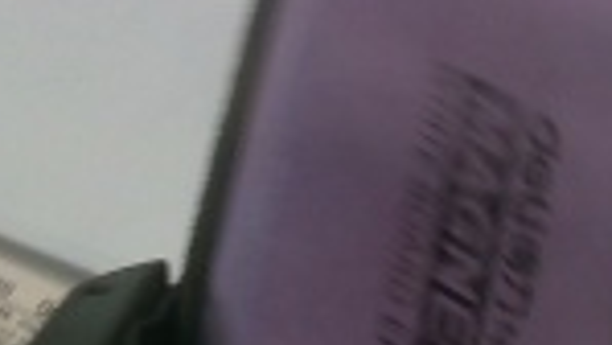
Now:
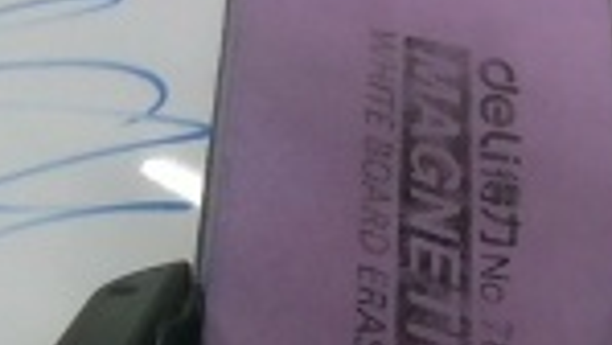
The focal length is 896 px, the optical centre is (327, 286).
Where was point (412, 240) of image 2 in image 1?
moved
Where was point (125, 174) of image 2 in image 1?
out of view
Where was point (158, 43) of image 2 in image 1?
out of view
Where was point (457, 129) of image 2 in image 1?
moved
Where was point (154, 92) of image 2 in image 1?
out of view
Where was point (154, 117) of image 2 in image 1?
out of view
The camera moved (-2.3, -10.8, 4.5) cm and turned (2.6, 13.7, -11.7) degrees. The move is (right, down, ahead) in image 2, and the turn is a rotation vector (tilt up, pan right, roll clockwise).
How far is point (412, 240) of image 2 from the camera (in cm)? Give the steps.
In image 1: it moved, so can't triangulate
Depth by eye ≈ 9.4 cm
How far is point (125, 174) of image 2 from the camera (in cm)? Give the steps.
In image 1: out of view, so can't triangulate
Depth by eye ≈ 17.8 cm
